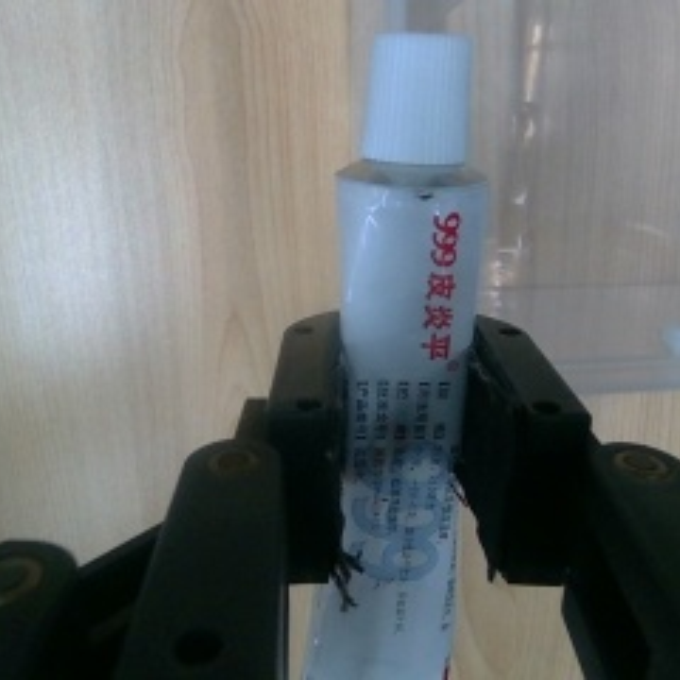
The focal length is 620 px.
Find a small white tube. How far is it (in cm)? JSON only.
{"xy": [409, 191], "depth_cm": 8.1}
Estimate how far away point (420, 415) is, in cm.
9.1
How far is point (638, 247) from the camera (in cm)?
26.5
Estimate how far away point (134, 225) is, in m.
0.240
